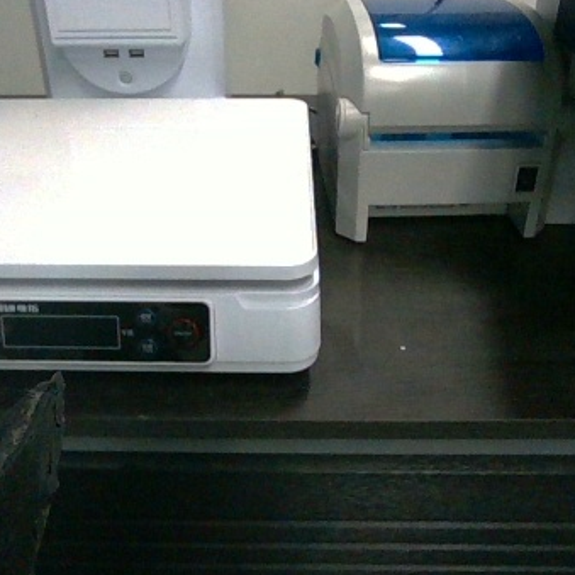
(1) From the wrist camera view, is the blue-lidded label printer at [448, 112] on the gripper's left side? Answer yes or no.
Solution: no
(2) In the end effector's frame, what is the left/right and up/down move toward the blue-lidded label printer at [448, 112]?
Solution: right by 113 mm and down by 98 mm
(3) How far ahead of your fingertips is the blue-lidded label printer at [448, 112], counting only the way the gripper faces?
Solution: around 413 mm
